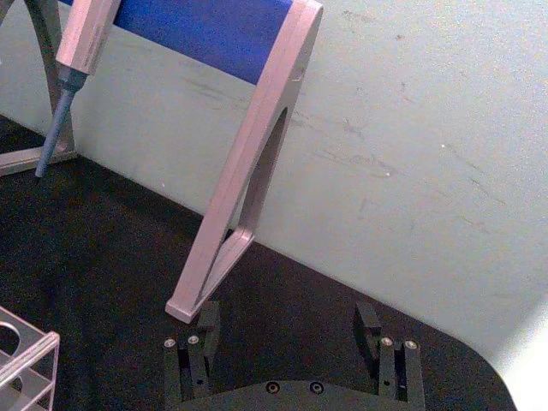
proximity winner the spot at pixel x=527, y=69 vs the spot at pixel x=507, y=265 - the spot at pixel x=527, y=69
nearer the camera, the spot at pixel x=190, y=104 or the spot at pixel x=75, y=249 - the spot at pixel x=75, y=249
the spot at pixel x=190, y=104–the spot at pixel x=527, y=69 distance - 36 centimetres
